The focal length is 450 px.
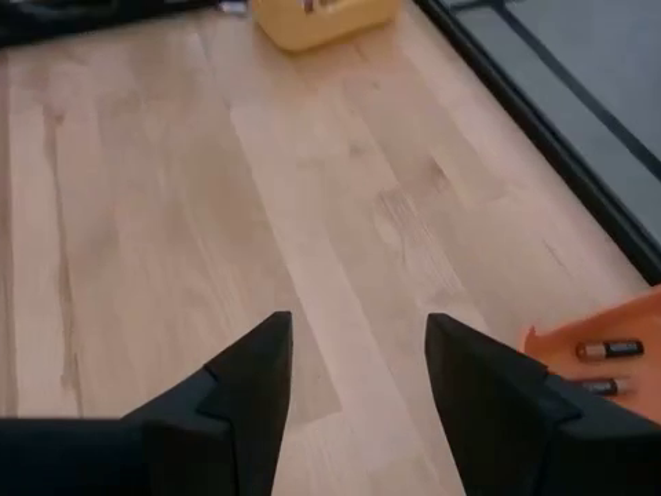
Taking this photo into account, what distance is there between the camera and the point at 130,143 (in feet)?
1.560

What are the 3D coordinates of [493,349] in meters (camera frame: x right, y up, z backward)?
(0.031, -0.019, -0.084)

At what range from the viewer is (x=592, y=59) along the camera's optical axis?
1.978 metres

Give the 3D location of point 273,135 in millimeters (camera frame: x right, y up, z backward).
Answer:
(-63, 123, -486)

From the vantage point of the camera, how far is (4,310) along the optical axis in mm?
373

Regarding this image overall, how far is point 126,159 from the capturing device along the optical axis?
1.522 ft

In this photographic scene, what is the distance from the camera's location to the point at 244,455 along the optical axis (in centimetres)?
6.2

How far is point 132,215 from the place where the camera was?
0.427 m

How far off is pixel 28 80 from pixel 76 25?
0.100m

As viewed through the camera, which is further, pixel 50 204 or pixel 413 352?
pixel 50 204

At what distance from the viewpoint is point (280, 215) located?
16.99 inches

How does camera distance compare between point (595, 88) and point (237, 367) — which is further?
point (595, 88)

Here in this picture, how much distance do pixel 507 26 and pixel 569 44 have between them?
0.287 m

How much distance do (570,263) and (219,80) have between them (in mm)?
431

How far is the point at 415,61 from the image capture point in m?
0.556

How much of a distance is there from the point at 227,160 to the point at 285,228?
10.6 cm

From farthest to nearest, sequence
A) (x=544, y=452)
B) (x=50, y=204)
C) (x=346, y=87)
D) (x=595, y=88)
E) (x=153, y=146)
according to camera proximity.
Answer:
(x=595, y=88) > (x=346, y=87) > (x=153, y=146) > (x=50, y=204) > (x=544, y=452)

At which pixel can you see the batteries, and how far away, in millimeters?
(606, 350), 354 millimeters
